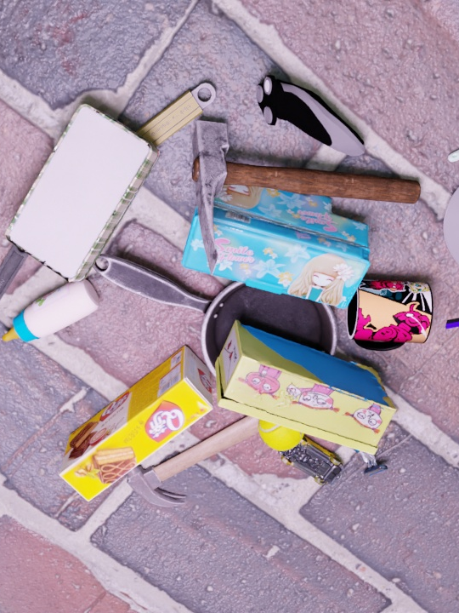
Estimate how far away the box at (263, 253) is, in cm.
102.1
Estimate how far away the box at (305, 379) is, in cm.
102.6
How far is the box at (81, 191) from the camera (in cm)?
98.9
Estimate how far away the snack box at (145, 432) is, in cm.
109.3
